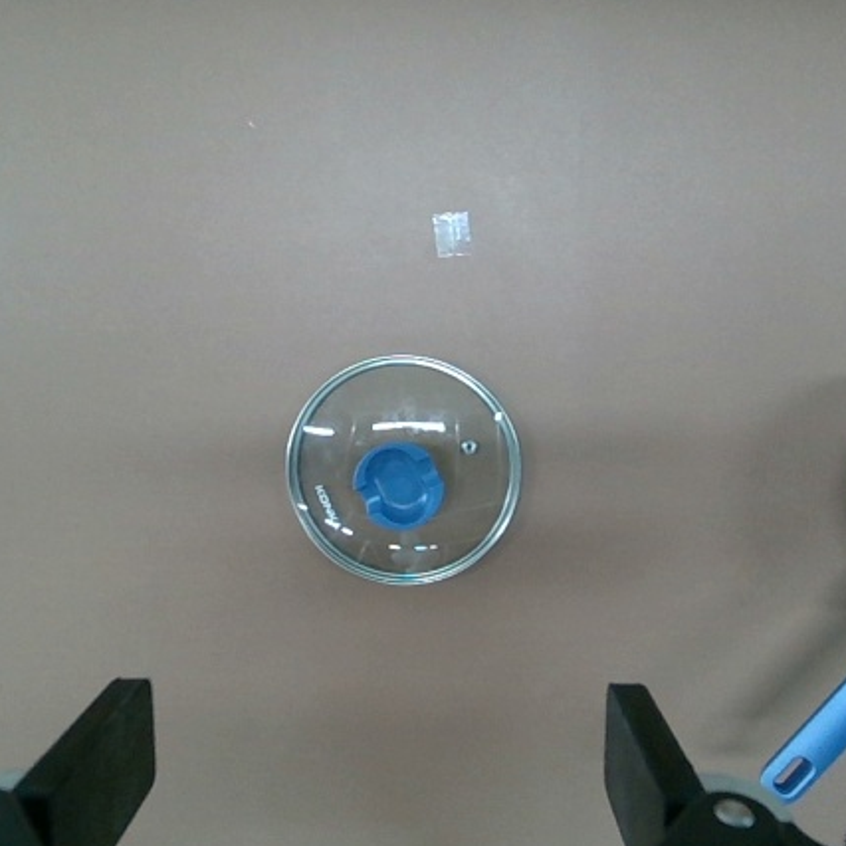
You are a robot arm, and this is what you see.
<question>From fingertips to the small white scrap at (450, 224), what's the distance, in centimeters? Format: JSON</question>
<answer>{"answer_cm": 42.2}</answer>
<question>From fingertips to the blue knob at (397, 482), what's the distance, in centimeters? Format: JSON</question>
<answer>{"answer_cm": 35.4}</answer>
